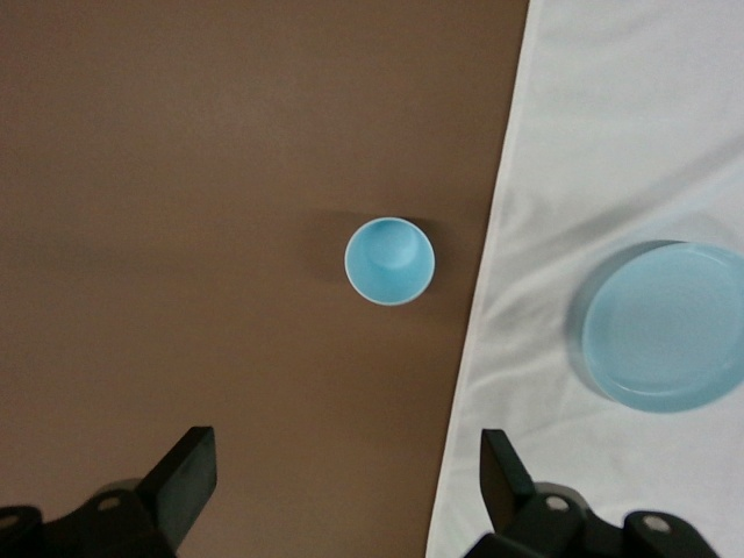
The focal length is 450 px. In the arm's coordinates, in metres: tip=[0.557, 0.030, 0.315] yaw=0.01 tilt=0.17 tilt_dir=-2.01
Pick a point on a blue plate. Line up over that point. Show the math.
Blue plate: at (664, 327)
Going straight down, the gripper lands at: (386, 275)
Offset right in the picture ≈ 0.287 m
Offset up in the picture ≈ -0.060 m
Picture right, in the arm's axes = (cos(yaw), sin(yaw)) = (cos(0.01), sin(0.01)) = (1.000, 0.010)
Picture up, in the arm's axes = (-sin(yaw), cos(yaw)) = (-0.010, 1.000)
Move = offset right × picture right + offset up × picture up = 0.287 × (1.000, 0.010) + (-0.060) × (-0.010, 1.000) = (0.288, -0.057) m
Target = tip + move = (0.557, 0.030) + (0.288, -0.057) = (0.845, -0.027) m
Distance to move = √(0.288² + (-0.057)²) = 0.294 m
Lined up to begin with (within 0.02 m)? 0.294 ≥ 0.02, so no
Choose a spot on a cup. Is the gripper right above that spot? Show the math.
Cup: at (388, 260)
Going straight down, the gripper lands at: (386, 275)
Offset right in the picture ≈ 0.001 m
Offset up in the picture ≈ 0.013 m
Picture right, in the arm's axes = (cos(yaw), sin(yaw)) = (cos(0.01), sin(0.01)) = (1.000, 0.010)
Picture up, in the arm's axes = (-sin(yaw), cos(yaw)) = (-0.010, 1.000)
Move = offset right × picture right + offset up × picture up = 0.001 × (1.000, 0.010) + 0.013 × (-0.010, 1.000) = (0.001, 0.013) m
Target = tip + move = (0.557, 0.030) + (0.001, 0.013) = (0.558, 0.043) m
Distance to move = √(0.001² + 0.013²) = 0.013 m
Lined up (within 0.02 m)? 0.013 < 0.02, so yes
